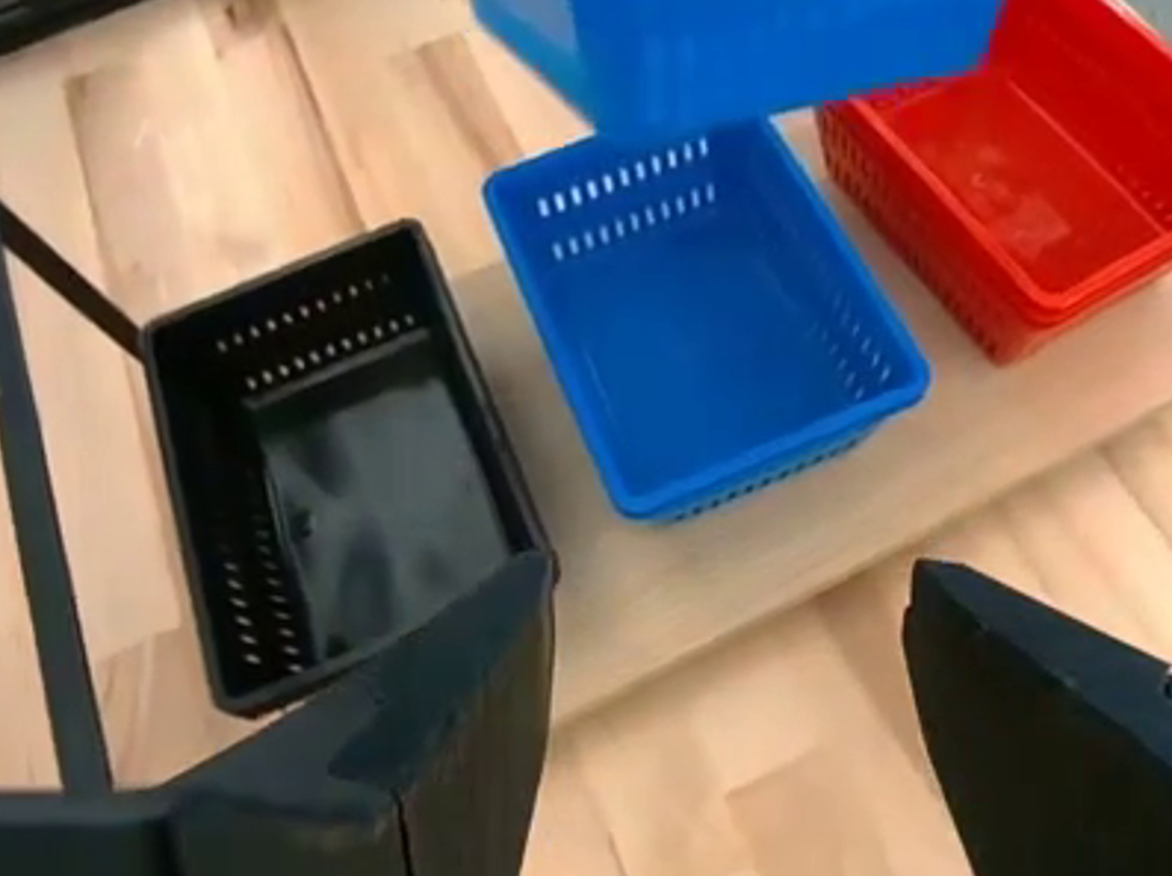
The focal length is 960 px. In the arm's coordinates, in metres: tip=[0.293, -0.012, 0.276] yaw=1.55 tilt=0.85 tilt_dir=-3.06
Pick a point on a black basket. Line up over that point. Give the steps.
Black basket: at (332, 491)
Going straight down, the gripper lands at: (765, 831)
Offset right in the picture ~ -0.167 m
Offset up in the picture ~ 0.124 m
Picture right, in the arm's axes = (cos(yaw), sin(yaw)) = (cos(1.55), sin(1.55)) = (0.021, 1.000)
Picture up, in the arm's axes = (-sin(yaw), cos(yaw)) = (-1.000, 0.021)
Move = offset right * picture right + offset up * picture up = -0.167 * (0.021, 1.000) + 0.124 * (-1.000, 0.021) = (-0.128, -0.164) m
Goal = tip + move = (0.293, -0.012) + (-0.128, -0.164) = (0.165, -0.176) m
Length of the move = sqrt((-0.128)**2 + (-0.164)**2) = 0.208 m
Lined up before moving (within 0.02 m)? 0.208 >= 0.02, so no
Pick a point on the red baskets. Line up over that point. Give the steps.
Red baskets: at (1058, 154)
Going straight down, the gripper lands at: (765, 831)
Offset right in the picture ~ 0.144 m
Offset up in the picture ~ 0.272 m
Picture right, in the arm's axes = (cos(yaw), sin(yaw)) = (cos(1.55), sin(1.55)) = (0.021, 1.000)
Picture up, in the arm's axes = (-sin(yaw), cos(yaw)) = (-1.000, 0.021)
Move = offset right * picture right + offset up * picture up = 0.144 * (0.021, 1.000) + 0.272 * (-1.000, 0.021) = (-0.269, 0.150) m
Goal = tip + move = (0.293, -0.012) + (-0.269, 0.150) = (0.024, 0.138) m
Length of the move = sqrt((-0.269)**2 + 0.150**2) = 0.308 m
Lined up before moving (within 0.02 m)? 0.308 >= 0.02, so no
